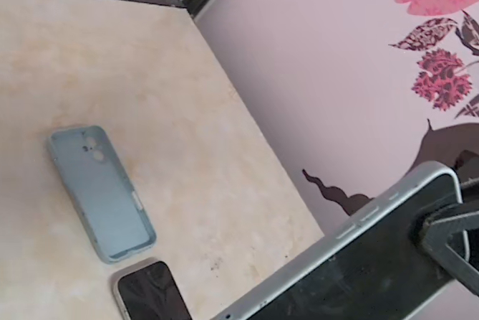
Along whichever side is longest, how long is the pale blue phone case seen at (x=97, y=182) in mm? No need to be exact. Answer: Around 152mm
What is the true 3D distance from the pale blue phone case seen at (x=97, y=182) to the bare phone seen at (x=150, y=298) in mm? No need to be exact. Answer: Around 133mm
